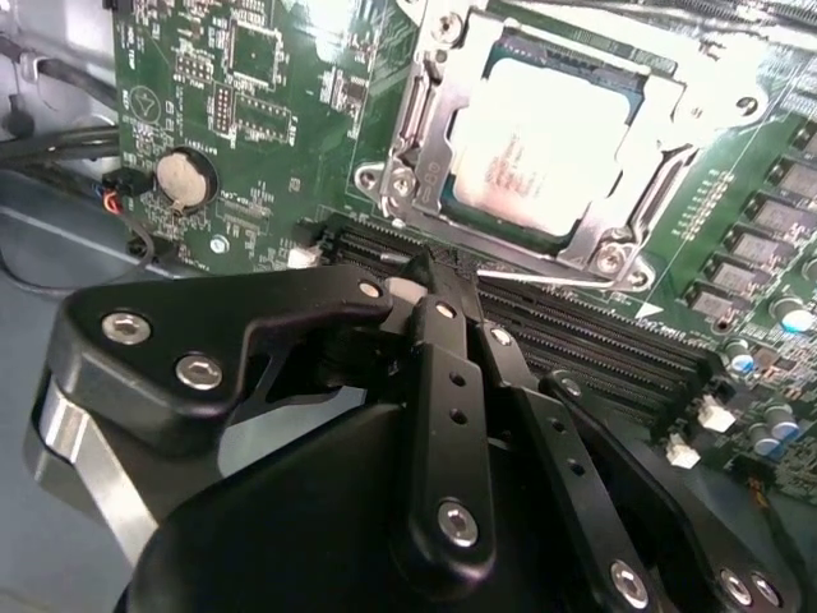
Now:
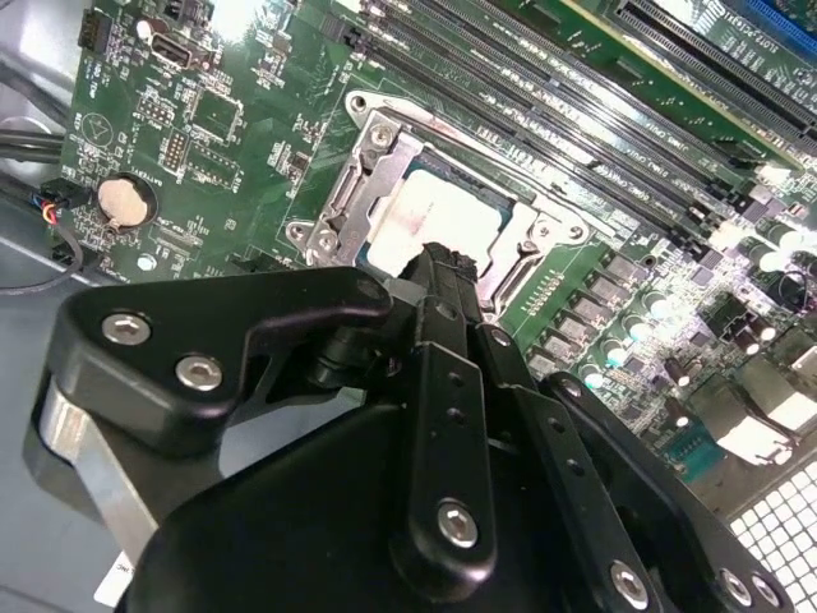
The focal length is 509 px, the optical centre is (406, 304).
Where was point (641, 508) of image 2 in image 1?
on the gripper
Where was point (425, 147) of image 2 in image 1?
[507, 28]
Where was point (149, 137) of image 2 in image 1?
[194, 99]
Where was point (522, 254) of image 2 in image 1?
[666, 154]
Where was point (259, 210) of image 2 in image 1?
[322, 160]
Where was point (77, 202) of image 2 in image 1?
[139, 188]
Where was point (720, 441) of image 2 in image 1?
out of view
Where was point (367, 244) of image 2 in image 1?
[450, 177]
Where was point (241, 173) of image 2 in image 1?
[295, 119]
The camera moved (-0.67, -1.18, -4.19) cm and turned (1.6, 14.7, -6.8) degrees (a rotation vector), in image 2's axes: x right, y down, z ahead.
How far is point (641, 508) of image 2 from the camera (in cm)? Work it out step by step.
Same point in image 1: it moves with the camera, so can't triangulate
Depth ≈ 9.6 cm
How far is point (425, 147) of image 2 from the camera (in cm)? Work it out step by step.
Same point in image 1: (507, 28)
Lens distortion: small
Corrected for the turn = (507, 28) rotated by (-1.6, -14.7, 6.8) degrees = (405, 58)
Parallax in y = 58 − 147 = -89 px
Pixels from centre = 58 − 304 = -246 px
Depth = (focal length × move down − pixels from centre × move ahead) / parallax = (509 × (-1.18) − (-246) × (-4.19)) / (-89) = (-600.62 − 1030.74) / (-89) = -1631.36 / (-89) = 18.3 cm
